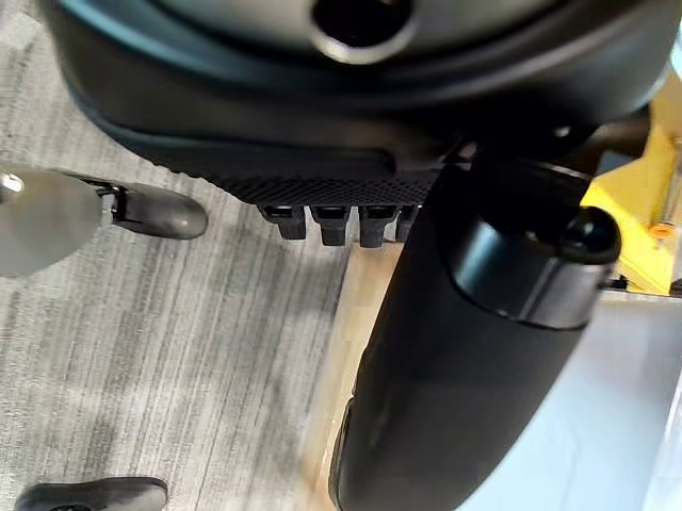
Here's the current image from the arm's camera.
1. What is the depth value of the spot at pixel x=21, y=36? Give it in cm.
39.6cm
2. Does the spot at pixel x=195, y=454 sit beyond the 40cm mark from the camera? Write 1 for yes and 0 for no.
1
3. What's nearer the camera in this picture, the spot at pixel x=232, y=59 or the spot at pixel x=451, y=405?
The spot at pixel x=232, y=59
